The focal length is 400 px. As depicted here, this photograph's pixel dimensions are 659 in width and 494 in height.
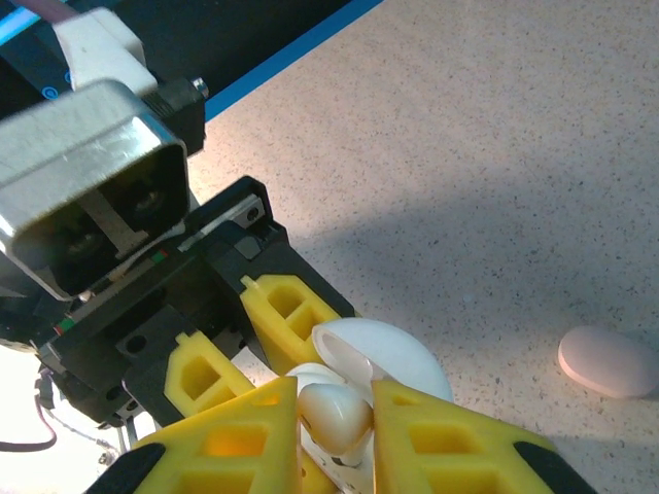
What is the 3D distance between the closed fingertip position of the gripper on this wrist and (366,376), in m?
0.018

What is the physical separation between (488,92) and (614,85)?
12.2cm

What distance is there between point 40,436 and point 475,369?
1.476 ft

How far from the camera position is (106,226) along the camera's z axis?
3.65 inches

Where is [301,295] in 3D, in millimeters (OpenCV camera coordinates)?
(-10, 15, 137)

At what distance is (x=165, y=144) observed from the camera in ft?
0.286

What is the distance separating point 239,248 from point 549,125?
39.7 cm

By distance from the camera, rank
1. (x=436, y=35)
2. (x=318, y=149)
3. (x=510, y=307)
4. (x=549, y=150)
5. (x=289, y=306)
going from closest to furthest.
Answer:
(x=289, y=306) < (x=510, y=307) < (x=549, y=150) < (x=318, y=149) < (x=436, y=35)

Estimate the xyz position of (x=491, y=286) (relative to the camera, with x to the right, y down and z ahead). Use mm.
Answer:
(140, 31, 350)

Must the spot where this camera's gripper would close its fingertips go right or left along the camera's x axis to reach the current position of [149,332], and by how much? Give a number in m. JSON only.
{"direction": "left", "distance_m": 0.057}

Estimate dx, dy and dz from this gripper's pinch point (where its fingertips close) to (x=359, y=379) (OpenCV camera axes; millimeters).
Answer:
(7, 1, 19)

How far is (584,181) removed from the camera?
0.369 metres

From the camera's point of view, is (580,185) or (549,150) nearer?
(580,185)

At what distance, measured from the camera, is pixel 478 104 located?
45.6 centimetres

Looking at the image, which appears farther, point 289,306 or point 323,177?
point 323,177

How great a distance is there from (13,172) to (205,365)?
2.80 inches

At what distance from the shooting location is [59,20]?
106 millimetres

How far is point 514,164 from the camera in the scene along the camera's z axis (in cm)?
40.3

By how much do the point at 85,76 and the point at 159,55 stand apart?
1.877ft

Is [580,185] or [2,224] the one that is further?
[580,185]

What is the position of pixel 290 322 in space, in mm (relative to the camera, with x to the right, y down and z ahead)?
(-13, 23, 132)

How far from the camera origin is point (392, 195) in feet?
1.418

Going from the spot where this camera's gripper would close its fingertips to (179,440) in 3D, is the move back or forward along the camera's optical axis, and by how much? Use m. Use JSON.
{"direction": "back", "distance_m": 0.029}

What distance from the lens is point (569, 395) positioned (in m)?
0.292

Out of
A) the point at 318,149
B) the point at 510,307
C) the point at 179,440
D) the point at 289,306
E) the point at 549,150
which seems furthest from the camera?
the point at 318,149

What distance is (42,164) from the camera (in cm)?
7.8

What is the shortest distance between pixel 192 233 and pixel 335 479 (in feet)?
0.313
